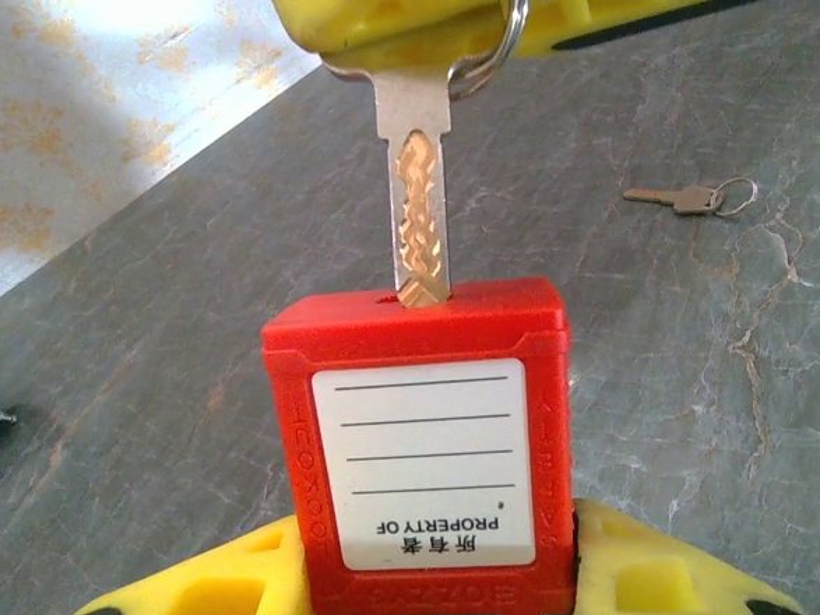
[request] Check whether the red padlock at (419, 449) sits less than 2 inches away from the jaw tips.
[reply] yes
[request] Which is the shorter reach from the fingertips, the loose key at (686, 200) or the silver key at (419, 210)?
[reply] the silver key
